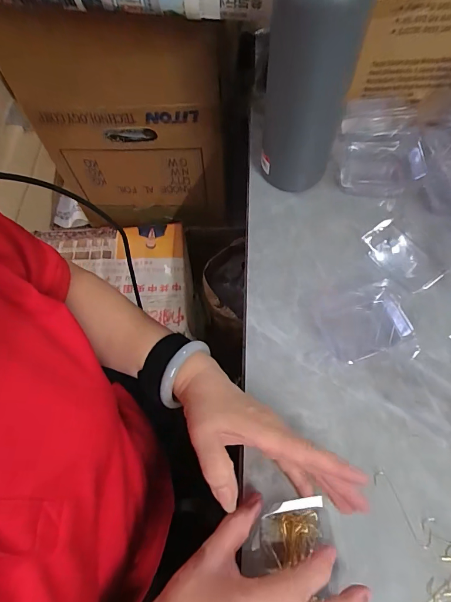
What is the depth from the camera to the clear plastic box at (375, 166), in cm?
45.2
